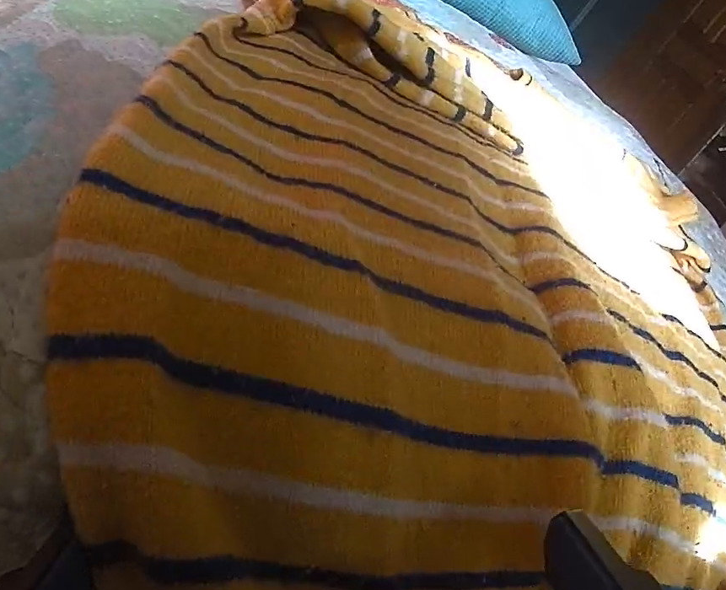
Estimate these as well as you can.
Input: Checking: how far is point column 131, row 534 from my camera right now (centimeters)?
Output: 8.1
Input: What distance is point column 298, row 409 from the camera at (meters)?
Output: 0.111
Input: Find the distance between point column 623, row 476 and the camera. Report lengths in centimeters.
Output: 15.1
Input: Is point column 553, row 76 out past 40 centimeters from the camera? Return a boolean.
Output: true
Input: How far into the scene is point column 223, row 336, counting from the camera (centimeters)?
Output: 10.9
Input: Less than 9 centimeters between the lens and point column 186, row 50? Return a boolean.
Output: false
